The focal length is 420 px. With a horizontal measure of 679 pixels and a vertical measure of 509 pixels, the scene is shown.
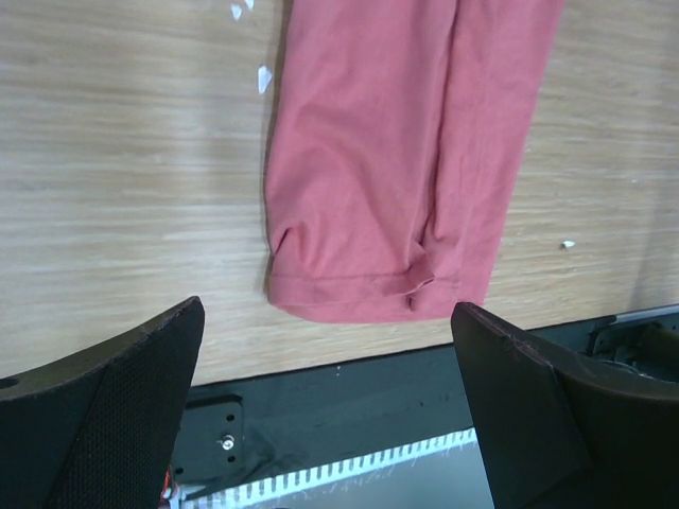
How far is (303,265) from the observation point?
0.320 m

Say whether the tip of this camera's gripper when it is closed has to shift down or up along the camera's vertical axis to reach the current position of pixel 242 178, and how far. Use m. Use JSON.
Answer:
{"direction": "up", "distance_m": 0.072}

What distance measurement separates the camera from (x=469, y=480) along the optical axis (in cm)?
47.8

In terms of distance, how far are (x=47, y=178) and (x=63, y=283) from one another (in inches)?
2.60

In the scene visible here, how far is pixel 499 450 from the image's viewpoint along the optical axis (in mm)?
108

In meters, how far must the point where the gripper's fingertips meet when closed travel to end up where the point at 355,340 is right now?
0.222

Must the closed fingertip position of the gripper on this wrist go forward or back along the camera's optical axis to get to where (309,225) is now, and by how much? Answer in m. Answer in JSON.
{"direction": "forward", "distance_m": 0.164}

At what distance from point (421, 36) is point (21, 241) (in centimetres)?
30.0

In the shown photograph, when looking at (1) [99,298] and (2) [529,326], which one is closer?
(1) [99,298]

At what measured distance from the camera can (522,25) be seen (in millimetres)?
335

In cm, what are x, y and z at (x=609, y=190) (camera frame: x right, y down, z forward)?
(28.2, -7.0, 43.3)

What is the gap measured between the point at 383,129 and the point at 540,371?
25.8 centimetres

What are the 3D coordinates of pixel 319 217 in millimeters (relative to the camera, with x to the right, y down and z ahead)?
(-16, -29, 316)

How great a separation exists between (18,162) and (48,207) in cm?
2.8

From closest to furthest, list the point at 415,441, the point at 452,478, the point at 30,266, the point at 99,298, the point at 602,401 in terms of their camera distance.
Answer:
the point at 602,401 < the point at 30,266 < the point at 99,298 < the point at 415,441 < the point at 452,478

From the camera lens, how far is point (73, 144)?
0.243 meters

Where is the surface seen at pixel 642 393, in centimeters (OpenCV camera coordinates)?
(4.7, 2.2, 6.5)

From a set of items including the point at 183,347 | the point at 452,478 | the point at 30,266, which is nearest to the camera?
the point at 183,347

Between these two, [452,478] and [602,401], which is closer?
[602,401]

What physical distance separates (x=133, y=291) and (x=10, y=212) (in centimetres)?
8.2

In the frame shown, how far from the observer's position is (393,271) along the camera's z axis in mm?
353

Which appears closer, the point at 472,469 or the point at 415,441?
the point at 415,441

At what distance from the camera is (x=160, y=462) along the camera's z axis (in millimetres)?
111

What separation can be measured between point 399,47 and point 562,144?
0.194 metres

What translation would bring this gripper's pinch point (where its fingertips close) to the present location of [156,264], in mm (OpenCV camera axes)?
(-121, -13, 131)

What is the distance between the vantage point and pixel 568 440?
3.04 inches

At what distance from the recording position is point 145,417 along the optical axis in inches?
4.01
